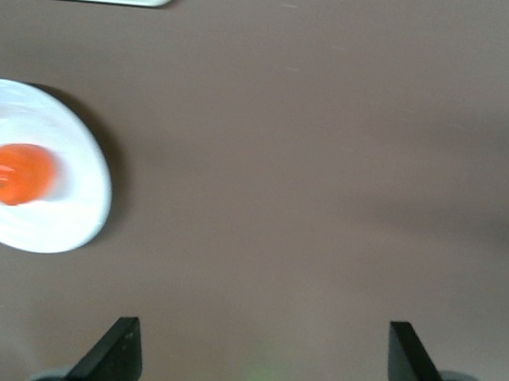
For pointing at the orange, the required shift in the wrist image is up.
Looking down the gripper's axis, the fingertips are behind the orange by 32 centimeters.
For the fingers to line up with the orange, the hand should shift 31 centimeters to the left.
